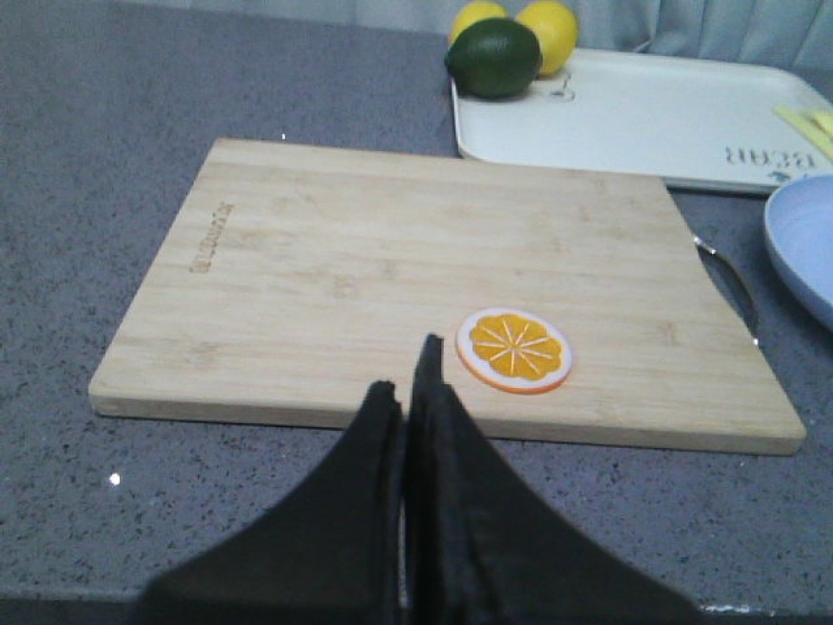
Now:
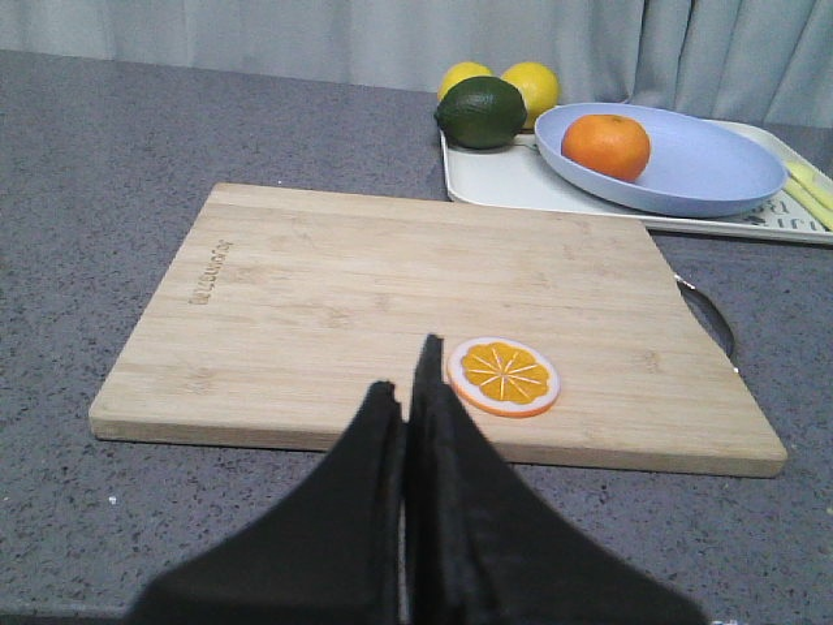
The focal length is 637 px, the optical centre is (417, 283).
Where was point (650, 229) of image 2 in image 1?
[670, 188]
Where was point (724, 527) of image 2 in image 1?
[738, 508]
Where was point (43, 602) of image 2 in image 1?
[46, 585]
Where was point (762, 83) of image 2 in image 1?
[792, 25]
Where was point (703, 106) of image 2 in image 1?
[730, 47]
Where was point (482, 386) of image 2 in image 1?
[491, 360]
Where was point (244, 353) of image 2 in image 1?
[246, 325]
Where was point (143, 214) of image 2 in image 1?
[142, 172]
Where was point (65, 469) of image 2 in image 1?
[66, 447]
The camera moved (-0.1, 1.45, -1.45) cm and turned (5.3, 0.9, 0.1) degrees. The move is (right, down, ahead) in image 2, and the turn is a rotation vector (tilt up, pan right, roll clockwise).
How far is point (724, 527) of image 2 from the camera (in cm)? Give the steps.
Same point in image 1: (738, 508)
Lens distortion: small
Without the rotation = (738, 508) rotated by (-5.3, -0.9, -0.1) degrees = (738, 574)
Parallax in y = 574 - 527 = 47 px
Pixels from centre = 574 - 283 = 291 px
Depth = (focal length * move down - pixels from centre * move ahead) / parallax = (637 * 1.45 - 291 * (-1.45)) / 47 = (923.65 - (-421.95)) / 47 = 1345.6 / 47 = 28.6 cm
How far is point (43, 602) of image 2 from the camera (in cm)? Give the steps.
Same point in image 1: (46, 585)
Lens distortion: small
Without the rotation = (46, 585) rotated by (-5.3, -0.9, -0.1) degrees = (14, 665)
Parallax in y = 665 - 602 = 63 px
Pixels from centre = 665 - 283 = 382 px
Depth = (focal length * move down - pixels from centre * move ahead) / parallax = (637 * 1.45 - 382 * (-1.45)) / 63 = (923.65 - (-553.9)) / 63 = 1477.55 / 63 = 23.5 cm
